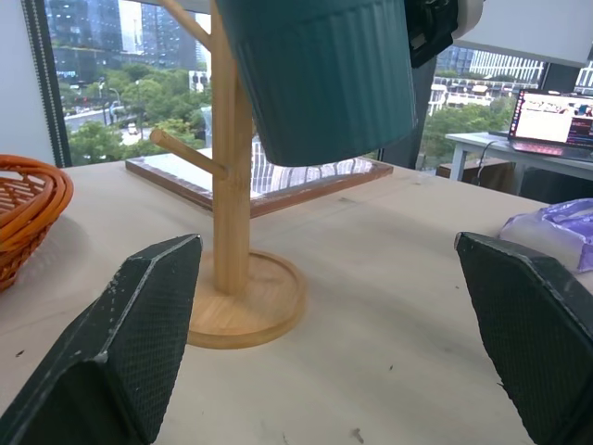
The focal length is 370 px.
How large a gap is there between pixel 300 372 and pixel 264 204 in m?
0.26

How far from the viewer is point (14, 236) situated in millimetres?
249

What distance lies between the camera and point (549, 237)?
1.233 feet

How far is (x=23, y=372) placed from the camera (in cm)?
20.5

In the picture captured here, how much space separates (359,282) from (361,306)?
3.6cm

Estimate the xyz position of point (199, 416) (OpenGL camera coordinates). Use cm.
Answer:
(-5.0, -9.9, -18.6)

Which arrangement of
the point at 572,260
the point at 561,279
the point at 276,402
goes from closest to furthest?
the point at 561,279
the point at 276,402
the point at 572,260

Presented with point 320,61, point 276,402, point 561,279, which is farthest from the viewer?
point 276,402

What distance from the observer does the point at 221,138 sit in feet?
0.78

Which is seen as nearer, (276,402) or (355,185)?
(276,402)

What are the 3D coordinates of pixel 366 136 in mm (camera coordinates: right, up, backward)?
(33, 41, -172)

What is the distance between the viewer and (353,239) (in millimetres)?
410

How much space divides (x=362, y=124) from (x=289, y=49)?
0.05 m

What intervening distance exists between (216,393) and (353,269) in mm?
182

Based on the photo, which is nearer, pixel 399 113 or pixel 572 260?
pixel 399 113

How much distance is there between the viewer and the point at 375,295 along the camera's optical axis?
308mm

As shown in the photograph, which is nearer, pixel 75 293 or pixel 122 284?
pixel 122 284

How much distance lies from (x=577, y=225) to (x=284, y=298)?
0.35 m

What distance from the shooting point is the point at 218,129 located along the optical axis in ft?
0.77

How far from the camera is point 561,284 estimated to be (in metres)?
0.07

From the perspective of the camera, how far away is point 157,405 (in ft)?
0.23

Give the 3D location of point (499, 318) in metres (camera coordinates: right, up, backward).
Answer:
(0.044, -0.020, -0.078)

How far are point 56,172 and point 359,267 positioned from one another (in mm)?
296
